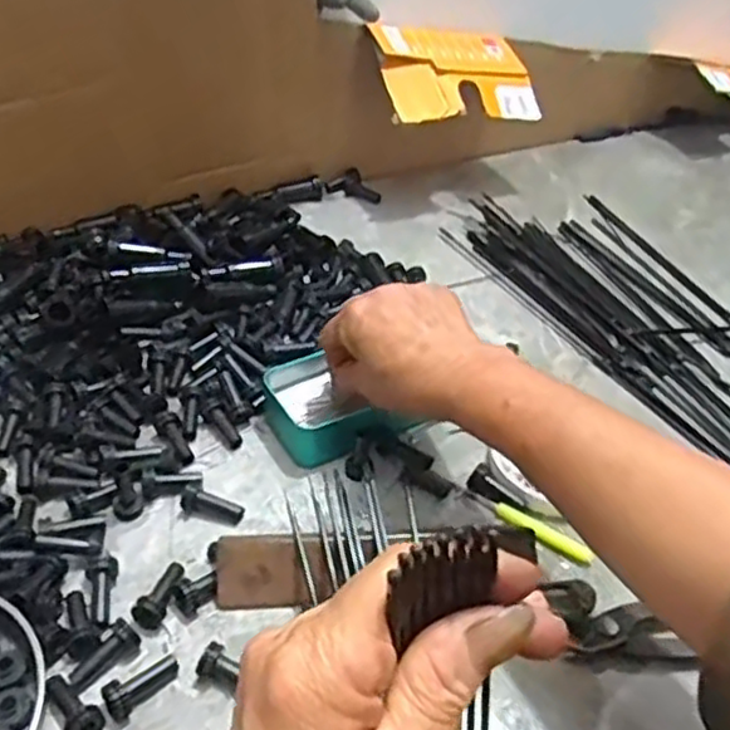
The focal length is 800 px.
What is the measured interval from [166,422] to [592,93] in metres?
0.716

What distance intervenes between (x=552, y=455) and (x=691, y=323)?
352 millimetres

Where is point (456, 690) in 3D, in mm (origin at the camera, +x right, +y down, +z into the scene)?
(25, 89, 219)

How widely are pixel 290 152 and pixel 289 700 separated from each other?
0.670 meters

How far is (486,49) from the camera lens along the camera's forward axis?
2.633 feet

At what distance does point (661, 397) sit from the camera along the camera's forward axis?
1.954ft

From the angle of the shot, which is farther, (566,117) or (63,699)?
(566,117)

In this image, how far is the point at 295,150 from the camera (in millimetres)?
798

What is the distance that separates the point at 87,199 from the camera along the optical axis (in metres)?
0.736

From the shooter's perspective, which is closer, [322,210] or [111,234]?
[111,234]

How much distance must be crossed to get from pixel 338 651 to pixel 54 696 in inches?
10.01

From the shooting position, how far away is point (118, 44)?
0.655m

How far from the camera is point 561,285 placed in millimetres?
701

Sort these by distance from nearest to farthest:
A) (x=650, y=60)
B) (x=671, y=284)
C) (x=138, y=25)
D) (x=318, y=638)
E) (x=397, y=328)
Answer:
(x=318, y=638)
(x=397, y=328)
(x=138, y=25)
(x=671, y=284)
(x=650, y=60)

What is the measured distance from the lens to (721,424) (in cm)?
58.3

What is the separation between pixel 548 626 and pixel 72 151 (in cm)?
61.9

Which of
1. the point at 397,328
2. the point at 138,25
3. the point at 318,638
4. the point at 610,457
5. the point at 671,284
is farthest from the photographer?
the point at 671,284

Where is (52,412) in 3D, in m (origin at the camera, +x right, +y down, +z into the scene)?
(-0.214, 0.033, 0.540)

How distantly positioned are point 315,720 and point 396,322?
11.62 inches

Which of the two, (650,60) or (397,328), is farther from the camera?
(650,60)

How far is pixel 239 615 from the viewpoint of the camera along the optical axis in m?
0.439

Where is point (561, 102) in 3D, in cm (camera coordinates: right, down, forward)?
(24.4, -32.8, 99.5)

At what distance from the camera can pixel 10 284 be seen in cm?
61.9
